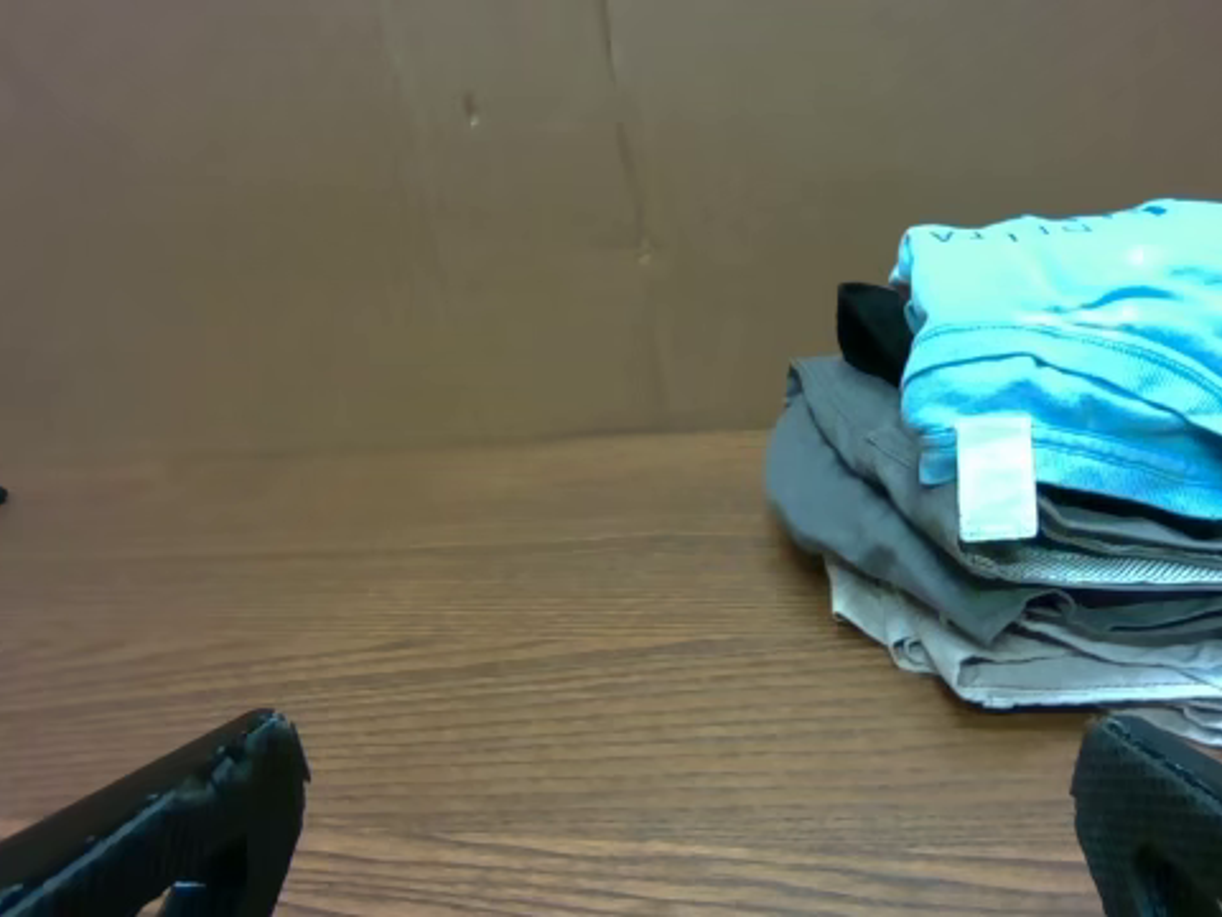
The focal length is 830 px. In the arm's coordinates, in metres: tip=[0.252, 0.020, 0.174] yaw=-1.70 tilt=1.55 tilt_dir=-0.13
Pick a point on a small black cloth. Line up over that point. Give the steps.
Small black cloth: at (869, 317)
Where the gripper would land: below the image
Offset right in the image ≈ 0.091 m
Offset up in the image ≈ 0.374 m
Image right, in the arm's axes = (cos(yaw), sin(yaw)) = (cos(-1.70), sin(-1.70)) = (-0.129, -0.992)
Image up, in the arm's axes = (-sin(yaw), cos(yaw)) = (0.992, -0.129)
Move = offset right * image right + offset up * image up = 0.091 * (-0.129, -0.992) + 0.374 * (0.992, -0.129) = (0.359, -0.139) m
New position = tip + move = (0.252, 0.020) + (0.359, -0.139) = (0.611, -0.119) m
Distance to move = sqrt(0.359^2 + (-0.139)^2) = 0.385 m
Already lined up (within 0.02 m)? 0.385 >= 0.02, so no
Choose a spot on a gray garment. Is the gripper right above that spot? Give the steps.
Gray garment: at (899, 495)
Where the gripper would land: below the image
Offset right in the image ≈ 0.079 m
Offset up in the image ≈ 0.246 m
Image right, in the arm's axes = (cos(yaw), sin(yaw)) = (cos(-1.70), sin(-1.70)) = (-0.129, -0.992)
Image up, in the arm's axes = (-sin(yaw), cos(yaw)) = (0.992, -0.129)
Move = offset right * image right + offset up * image up = 0.079 * (-0.129, -0.992) + 0.246 * (0.992, -0.129) = (0.234, -0.110) m
New position = tip + move = (0.252, 0.020) + (0.234, -0.110) = (0.486, -0.090) m
Distance to move = sqrt(0.234^2 + (-0.110)^2) = 0.259 m
Lined up (within 0.02 m)? 0.259 >= 0.02, so no
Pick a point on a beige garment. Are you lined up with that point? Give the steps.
Beige garment: at (1103, 668)
Where the gripper would land: below the image
Offset right in the image ≈ 0.147 m
Offset up in the image ≈ 0.188 m
Image right, in the arm's axes = (cos(yaw), sin(yaw)) = (cos(-1.70), sin(-1.70)) = (-0.129, -0.992)
Image up, in the arm's axes = (-sin(yaw), cos(yaw)) = (0.992, -0.129)
Move = offset right * image right + offset up * image up = 0.147 * (-0.129, -0.992) + 0.188 * (0.992, -0.129) = (0.168, -0.170) m
New position = tip + move = (0.252, 0.020) + (0.168, -0.170) = (0.420, -0.150) m
Distance to move = sqrt(0.168^2 + (-0.170)^2) = 0.239 m
Lined up (within 0.02 m)? 0.239 >= 0.02, so no
